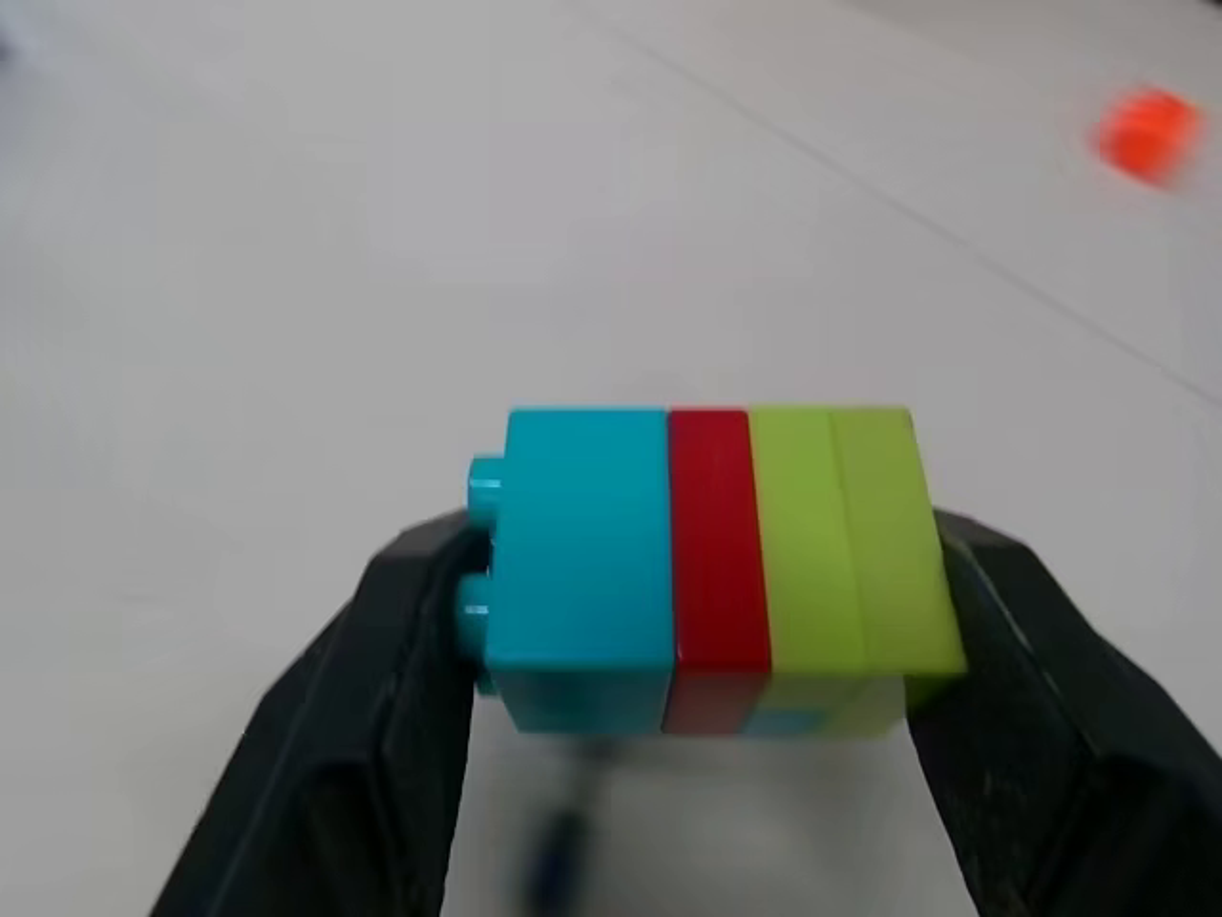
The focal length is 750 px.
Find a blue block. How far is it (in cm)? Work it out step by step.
Location: (575, 501)
Endpoints: (568, 411), (568, 732)
Size in pixels = 732 − 411 = 321 px
Actual size ≈ 3.8 cm
Depth = focal length × actual size / size in pixels = 750 × 3.8 / 321 = 8.9 cm
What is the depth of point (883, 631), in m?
0.07
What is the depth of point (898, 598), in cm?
7.6
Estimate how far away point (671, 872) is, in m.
0.10
